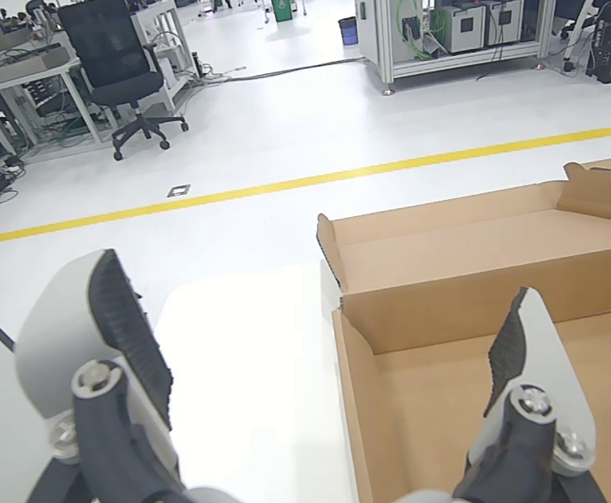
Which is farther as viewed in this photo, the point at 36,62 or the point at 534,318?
the point at 36,62

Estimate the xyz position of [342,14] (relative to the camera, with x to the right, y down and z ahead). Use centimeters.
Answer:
(47.7, -304.0, 502.3)

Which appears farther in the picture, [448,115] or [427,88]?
[427,88]

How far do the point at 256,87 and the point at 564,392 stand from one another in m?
4.01

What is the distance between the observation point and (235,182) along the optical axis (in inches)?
91.57

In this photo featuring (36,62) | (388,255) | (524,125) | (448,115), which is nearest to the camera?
(388,255)

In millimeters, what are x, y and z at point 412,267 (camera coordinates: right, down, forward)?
(105, 16, 377)

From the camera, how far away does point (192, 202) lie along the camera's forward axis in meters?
2.22

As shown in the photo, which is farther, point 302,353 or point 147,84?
point 147,84

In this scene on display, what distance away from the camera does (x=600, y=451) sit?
25.2cm

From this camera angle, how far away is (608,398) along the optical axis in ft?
0.92

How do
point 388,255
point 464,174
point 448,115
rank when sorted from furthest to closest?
point 448,115
point 464,174
point 388,255

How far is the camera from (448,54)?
2.93m

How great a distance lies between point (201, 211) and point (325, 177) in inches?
27.42

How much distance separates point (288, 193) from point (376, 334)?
1780mm

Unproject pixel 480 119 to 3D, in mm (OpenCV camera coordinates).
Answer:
(1070, -812, 2366)

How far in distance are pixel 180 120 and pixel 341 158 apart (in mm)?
1640

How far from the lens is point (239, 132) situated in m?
2.94

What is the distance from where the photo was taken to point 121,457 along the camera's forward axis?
0.07m

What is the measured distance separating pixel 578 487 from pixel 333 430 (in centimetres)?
27.8

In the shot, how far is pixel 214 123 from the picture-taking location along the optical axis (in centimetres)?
321.0

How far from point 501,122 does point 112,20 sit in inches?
112.46

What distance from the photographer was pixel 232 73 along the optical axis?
14.426ft
